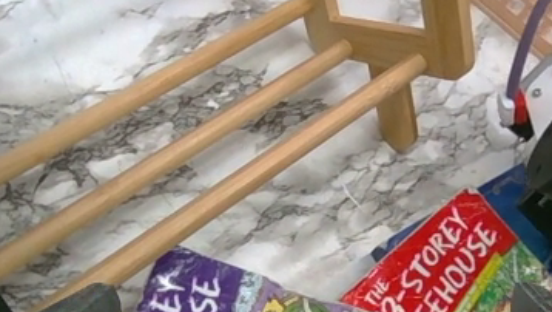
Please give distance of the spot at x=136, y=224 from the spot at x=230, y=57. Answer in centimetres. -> Roughly 13.0 centimetres.
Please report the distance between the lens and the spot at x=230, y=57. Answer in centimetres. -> The depth is 47.1 centimetres.
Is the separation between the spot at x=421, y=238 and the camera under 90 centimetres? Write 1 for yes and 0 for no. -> 1
